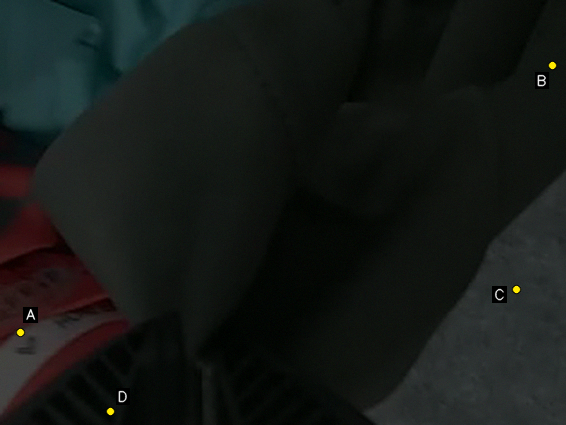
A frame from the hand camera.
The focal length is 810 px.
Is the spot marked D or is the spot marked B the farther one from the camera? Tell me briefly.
The spot marked B.

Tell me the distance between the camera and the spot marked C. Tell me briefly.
230 millimeters.

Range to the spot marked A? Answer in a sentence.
I'd say 189 millimeters.

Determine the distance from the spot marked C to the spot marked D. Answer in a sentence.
That's roughly 152 millimeters.

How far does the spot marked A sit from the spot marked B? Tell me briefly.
About 142 millimeters.

